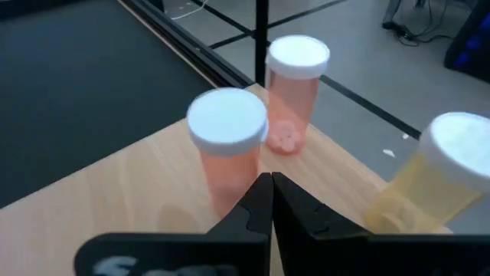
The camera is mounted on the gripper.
the pink bottle at (298, 56) actual length (cm): 6
the pink bottle at (298, 56) camera range (cm): 11
the white cap at (227, 112) est. width (cm): 3
the white cap at (227, 112) camera range (cm): 8
